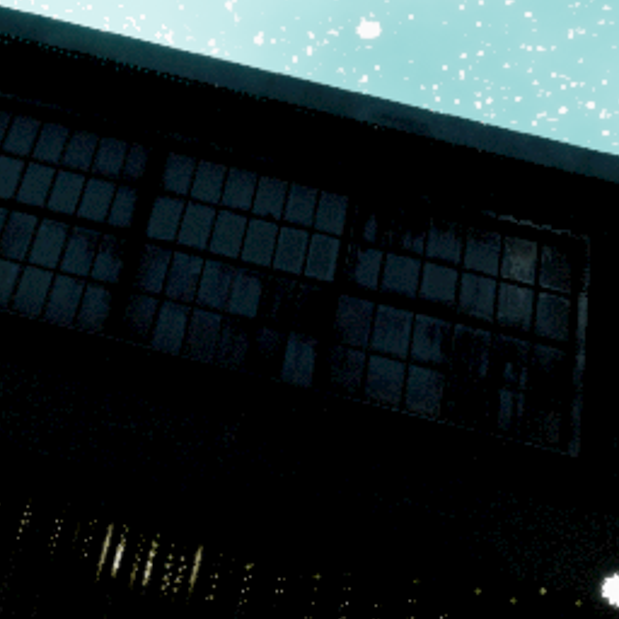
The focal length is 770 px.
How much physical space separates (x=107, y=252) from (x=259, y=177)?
3.65ft

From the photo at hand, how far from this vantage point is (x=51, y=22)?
16.0 ft

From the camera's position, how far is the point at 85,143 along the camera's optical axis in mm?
4888

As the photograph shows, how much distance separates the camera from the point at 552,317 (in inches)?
201

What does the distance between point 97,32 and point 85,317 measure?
72.6 inches

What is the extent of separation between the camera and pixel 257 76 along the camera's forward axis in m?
5.06

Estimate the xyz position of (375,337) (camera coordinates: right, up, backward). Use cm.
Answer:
(35, -18, -475)

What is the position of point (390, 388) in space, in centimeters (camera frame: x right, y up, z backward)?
(43, -47, -462)

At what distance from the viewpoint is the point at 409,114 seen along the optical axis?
17.0 feet

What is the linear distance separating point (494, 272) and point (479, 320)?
0.36 metres

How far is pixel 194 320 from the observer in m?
4.50

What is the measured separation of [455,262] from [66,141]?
8.32 feet

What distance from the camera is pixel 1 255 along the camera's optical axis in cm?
439

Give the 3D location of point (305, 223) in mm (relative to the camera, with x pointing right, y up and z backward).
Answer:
(-65, 513, -5000)

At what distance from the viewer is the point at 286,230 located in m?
4.94

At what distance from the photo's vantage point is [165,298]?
4.52 m
